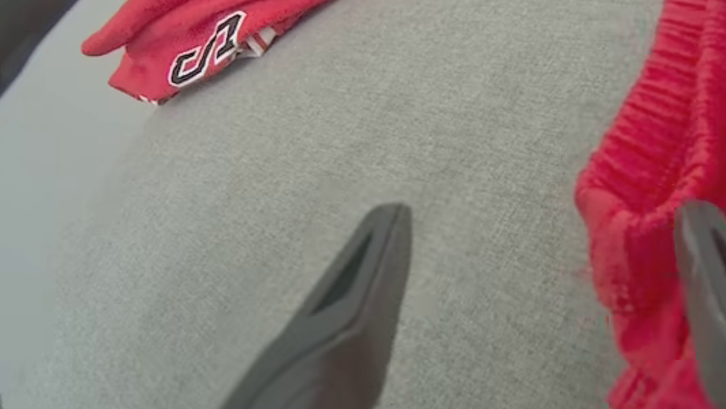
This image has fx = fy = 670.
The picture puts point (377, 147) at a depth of 0.250 m.
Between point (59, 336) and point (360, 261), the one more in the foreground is point (360, 261).
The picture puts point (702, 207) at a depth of 0.094 m.
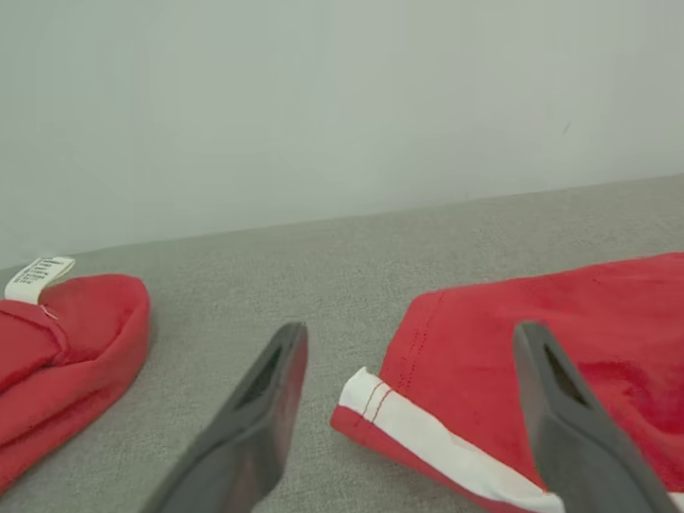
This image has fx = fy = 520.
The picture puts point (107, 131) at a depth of 0.537 m.
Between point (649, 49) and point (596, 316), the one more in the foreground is point (596, 316).
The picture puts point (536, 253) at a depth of 0.342 m.
